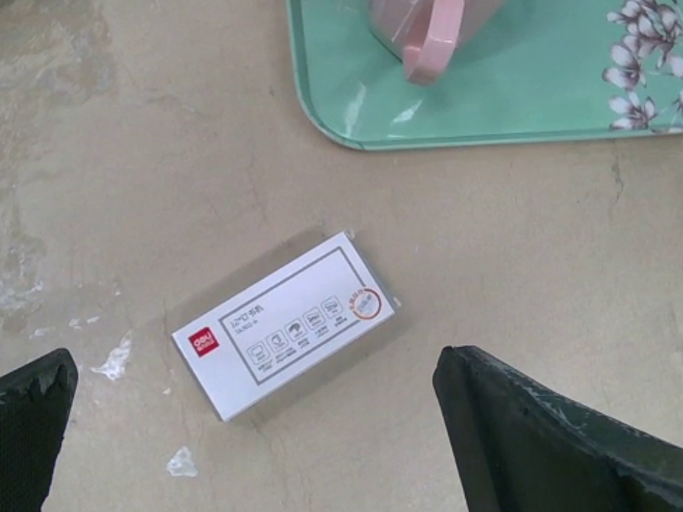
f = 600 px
What depth does the camera see the point at 135,445 at (inches)?
13.1
Does the point at 94,404 or the point at 13,421 sit farther from the camera?
point at 94,404
the depth at the point at 426,497 (inches)?
14.0
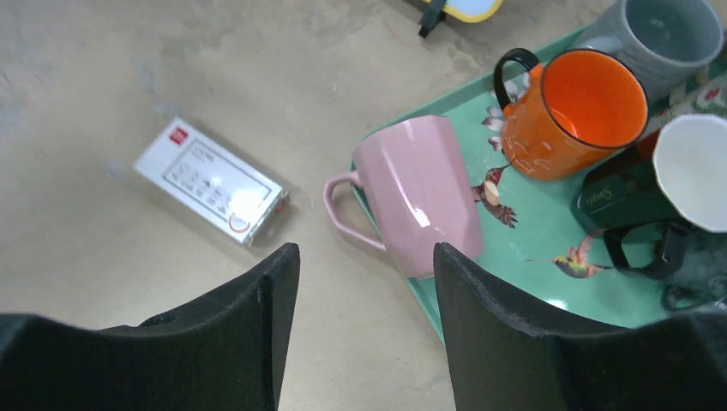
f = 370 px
What depth does the camera see the point at 315,328 at (inches)?
12.2
the depth at the point at 402,90 (inches)?
14.6
